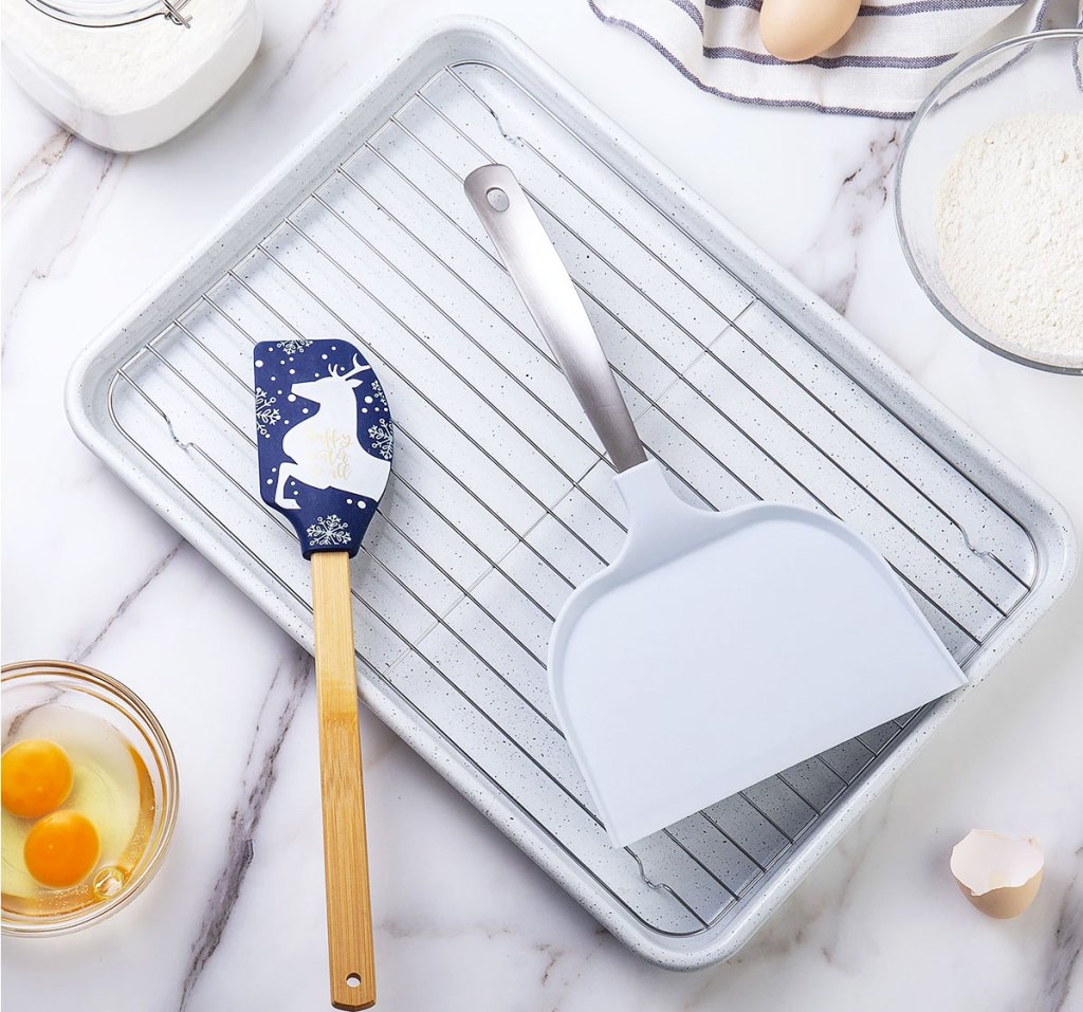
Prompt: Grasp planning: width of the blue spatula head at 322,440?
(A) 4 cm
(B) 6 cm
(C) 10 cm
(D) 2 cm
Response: B

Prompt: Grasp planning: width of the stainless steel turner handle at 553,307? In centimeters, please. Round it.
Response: 2 cm

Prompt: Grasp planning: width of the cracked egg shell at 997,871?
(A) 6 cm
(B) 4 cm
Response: B

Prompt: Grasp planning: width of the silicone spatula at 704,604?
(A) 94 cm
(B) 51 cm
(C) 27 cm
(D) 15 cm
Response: D

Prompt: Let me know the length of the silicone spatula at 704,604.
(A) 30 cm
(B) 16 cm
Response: A

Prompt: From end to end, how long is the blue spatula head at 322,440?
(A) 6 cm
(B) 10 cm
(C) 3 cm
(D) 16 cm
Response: B

